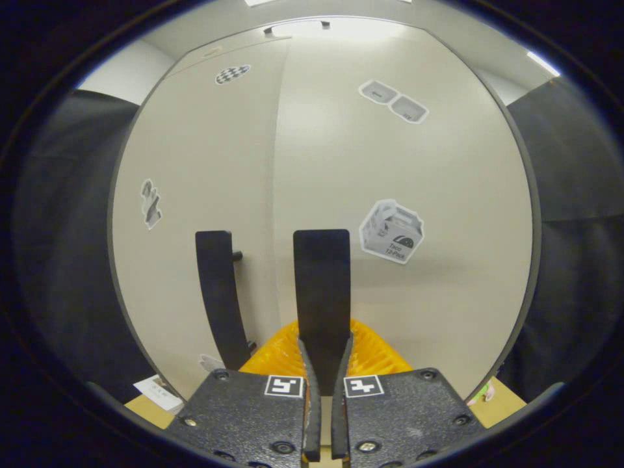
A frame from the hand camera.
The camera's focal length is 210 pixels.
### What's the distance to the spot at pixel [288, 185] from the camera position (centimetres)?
Approx. 15.1 centimetres.

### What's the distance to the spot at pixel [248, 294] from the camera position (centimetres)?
Approx. 16.7 centimetres.

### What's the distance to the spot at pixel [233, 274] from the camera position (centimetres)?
Approx. 13.4 centimetres.

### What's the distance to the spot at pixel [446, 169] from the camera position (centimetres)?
Approx. 13.1 centimetres.

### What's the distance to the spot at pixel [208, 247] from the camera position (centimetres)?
Approx. 13.3 centimetres.

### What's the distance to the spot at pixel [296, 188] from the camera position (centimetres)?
Approx. 15.0 centimetres.

